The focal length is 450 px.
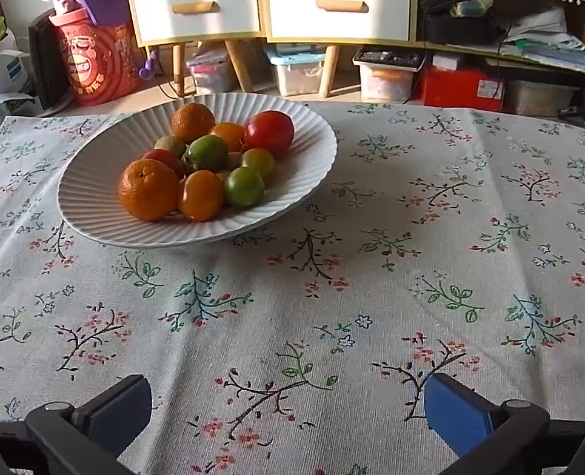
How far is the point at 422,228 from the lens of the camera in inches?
11.69

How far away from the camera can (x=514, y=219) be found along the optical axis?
11.55 inches

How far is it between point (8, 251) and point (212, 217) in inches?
6.87

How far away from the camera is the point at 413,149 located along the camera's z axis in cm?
37.5

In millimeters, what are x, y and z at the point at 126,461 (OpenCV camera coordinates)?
(-79, 105, 185)

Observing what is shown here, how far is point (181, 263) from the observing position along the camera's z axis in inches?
11.11

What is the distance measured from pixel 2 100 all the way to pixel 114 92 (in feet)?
1.33

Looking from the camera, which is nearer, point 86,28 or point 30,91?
point 86,28

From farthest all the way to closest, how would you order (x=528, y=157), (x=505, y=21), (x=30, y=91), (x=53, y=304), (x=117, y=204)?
1. (x=30, y=91)
2. (x=505, y=21)
3. (x=528, y=157)
4. (x=117, y=204)
5. (x=53, y=304)

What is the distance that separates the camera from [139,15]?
1.10 metres

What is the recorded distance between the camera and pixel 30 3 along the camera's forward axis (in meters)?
1.35

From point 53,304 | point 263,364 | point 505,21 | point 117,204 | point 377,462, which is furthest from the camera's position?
point 505,21

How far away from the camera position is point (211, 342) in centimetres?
23.6

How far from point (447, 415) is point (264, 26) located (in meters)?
1.15

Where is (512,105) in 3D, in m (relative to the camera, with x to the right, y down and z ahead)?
(0.609, -0.378, 1.115)

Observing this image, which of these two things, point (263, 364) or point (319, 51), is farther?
point (319, 51)

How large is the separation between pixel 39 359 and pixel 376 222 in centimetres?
23.7

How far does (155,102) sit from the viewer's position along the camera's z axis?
1.28 meters

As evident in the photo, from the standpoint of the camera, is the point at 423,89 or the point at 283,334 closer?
the point at 283,334

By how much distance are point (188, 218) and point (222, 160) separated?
0.05 meters

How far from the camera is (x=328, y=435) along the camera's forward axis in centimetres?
19.1

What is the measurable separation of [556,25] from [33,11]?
69.33 inches

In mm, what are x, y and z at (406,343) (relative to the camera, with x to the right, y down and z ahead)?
(60, 55, 227)
